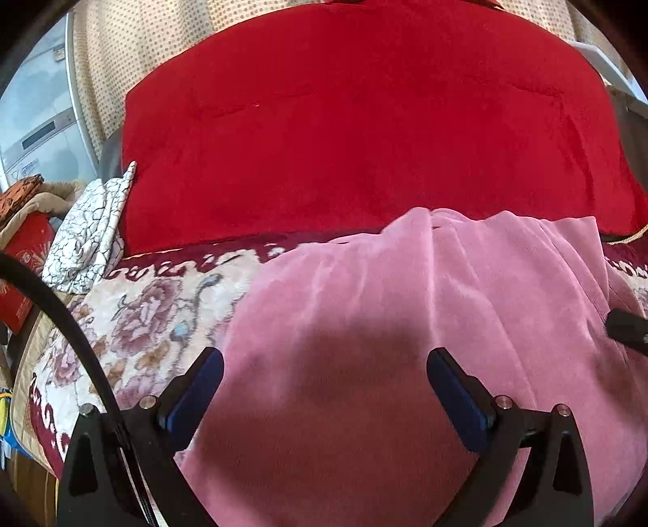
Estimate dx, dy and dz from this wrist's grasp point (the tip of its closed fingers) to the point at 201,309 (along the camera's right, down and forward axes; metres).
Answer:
(-0.142, 0.002, 0.133)

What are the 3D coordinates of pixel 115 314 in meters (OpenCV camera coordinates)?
(-0.347, 0.062, 0.303)

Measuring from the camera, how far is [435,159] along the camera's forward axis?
32.5 centimetres

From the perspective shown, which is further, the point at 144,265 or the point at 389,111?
the point at 144,265

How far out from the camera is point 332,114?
13.75 inches

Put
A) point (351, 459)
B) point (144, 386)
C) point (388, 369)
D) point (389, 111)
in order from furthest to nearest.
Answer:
point (389, 111)
point (144, 386)
point (388, 369)
point (351, 459)

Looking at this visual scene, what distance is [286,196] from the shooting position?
38.4cm

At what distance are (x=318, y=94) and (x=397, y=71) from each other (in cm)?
14.9

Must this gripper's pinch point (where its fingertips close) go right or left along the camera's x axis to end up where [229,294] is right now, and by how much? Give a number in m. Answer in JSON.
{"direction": "left", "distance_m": 0.108}

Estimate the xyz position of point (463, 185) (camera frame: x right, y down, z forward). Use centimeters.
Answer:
(21.9, -14.3, 32.0)

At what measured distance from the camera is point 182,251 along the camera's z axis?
0.400m

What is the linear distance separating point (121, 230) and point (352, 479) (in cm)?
69.6

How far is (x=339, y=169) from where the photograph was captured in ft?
1.187

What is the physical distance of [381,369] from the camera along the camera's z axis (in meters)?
0.129

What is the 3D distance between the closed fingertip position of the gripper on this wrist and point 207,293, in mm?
208

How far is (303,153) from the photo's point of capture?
37.0 centimetres

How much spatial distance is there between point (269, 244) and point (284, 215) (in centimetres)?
6.8

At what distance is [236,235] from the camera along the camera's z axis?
40.9 cm

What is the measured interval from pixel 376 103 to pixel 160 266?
475 millimetres

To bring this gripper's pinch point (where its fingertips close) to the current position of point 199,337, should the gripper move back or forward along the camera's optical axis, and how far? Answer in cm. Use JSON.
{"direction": "forward", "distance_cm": 10.2}

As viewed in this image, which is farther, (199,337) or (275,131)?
(275,131)

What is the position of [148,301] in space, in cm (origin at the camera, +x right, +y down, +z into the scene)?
(-26.8, 3.7, 30.9)

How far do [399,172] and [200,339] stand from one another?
1.160 feet

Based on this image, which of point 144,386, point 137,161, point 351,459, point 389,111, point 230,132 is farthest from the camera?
point 137,161

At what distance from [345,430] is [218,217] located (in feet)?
1.354

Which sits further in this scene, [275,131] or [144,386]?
[275,131]

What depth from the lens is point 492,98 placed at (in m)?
0.269
